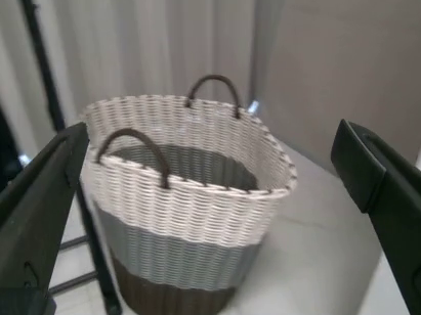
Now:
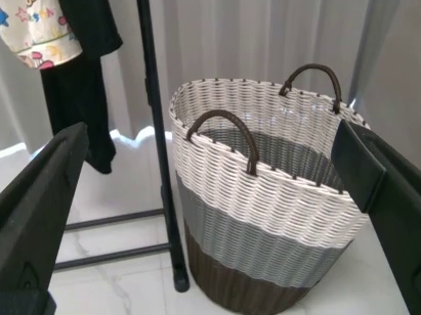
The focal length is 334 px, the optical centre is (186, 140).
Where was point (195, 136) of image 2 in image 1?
[104, 158]
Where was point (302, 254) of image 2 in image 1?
[224, 256]
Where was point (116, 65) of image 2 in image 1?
[12, 89]
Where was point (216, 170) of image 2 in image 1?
[131, 189]
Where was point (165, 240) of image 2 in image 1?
[91, 269]
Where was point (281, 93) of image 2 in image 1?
[186, 105]
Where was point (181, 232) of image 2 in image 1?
[107, 257]
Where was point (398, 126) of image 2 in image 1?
[293, 122]
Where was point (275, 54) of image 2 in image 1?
[177, 67]
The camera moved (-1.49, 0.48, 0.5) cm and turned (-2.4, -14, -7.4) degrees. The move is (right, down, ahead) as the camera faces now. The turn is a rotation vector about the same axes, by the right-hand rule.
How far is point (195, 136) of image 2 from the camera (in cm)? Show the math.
Match in image 1: (104, 158)
Lens distortion: small
Corrected for the turn = (104, 158) rotated by (2.4, 14, 7.4) degrees = (186, 138)
Disparity in x = 186 - 195 = -9 px, too small to triangulate
Depth ≈ 61.4 cm
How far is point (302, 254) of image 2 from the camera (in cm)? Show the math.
Match in image 1: (224, 256)
Lens distortion: small
Corrected for the turn = (224, 256) rotated by (2.4, 14, 7.4) degrees = (294, 256)
Disparity in x = 294 - 302 = -8 px, too small to triangulate
Depth ≈ 60.9 cm
